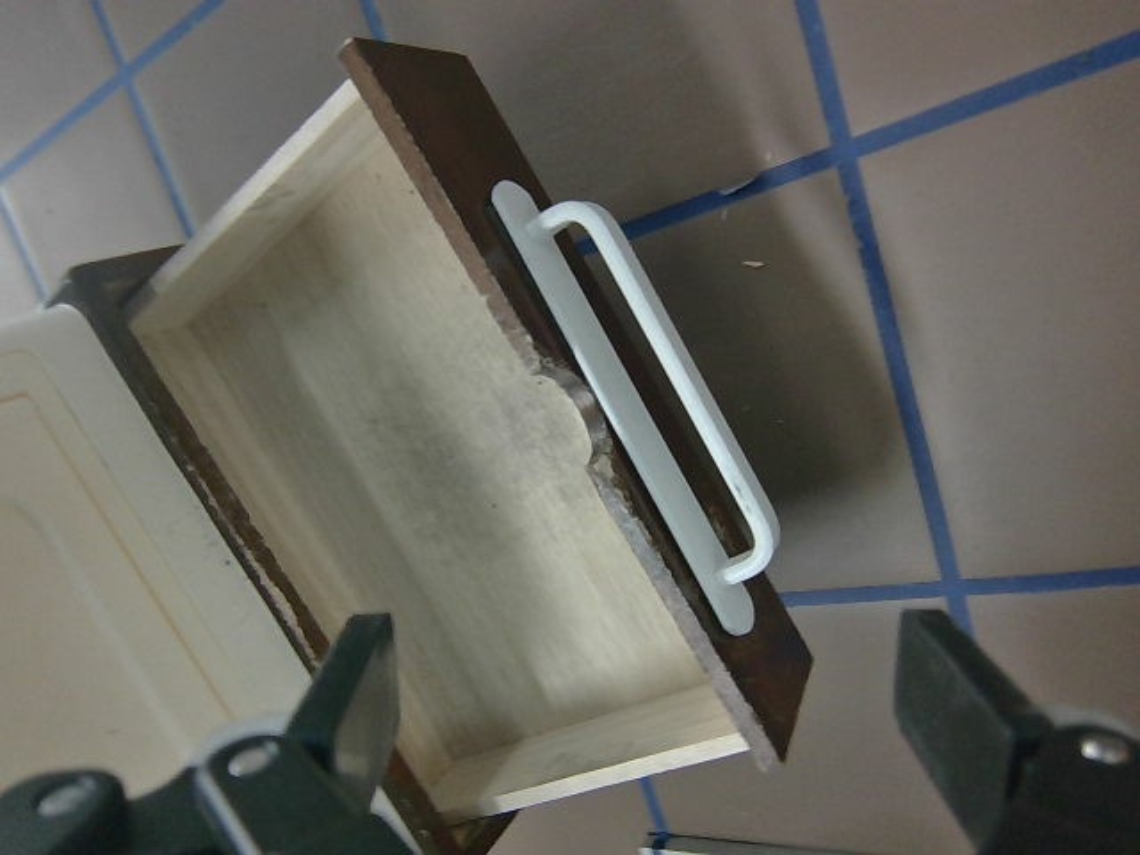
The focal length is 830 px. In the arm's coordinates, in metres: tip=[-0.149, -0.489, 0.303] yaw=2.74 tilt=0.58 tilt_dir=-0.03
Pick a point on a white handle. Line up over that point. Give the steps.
White handle: pixel (531, 230)
Where the gripper would land: (958, 283)
Error right in the picture ~ -0.134 m
Error up in the picture ~ 0.040 m
Picture right, in the arm's axes = (cos(yaw), sin(yaw)) = (cos(2.74), sin(2.74)) = (-0.920, 0.391)
Picture up, in the arm's axes = (-sin(yaw), cos(yaw)) = (-0.391, -0.920)
Move = error right * picture right + error up * picture up = -0.134 * (-0.920, 0.391) + 0.040 * (-0.391, -0.920) = (0.108, -0.089) m
Target = tip + move = (-0.149, -0.489) + (0.108, -0.089) = (-0.041, -0.578) m
Distance to move = sqrt(0.108**2 + (-0.089)**2) = 0.140 m
Lined up before moving (within 0.02 m)? 0.140 >= 0.02, so no
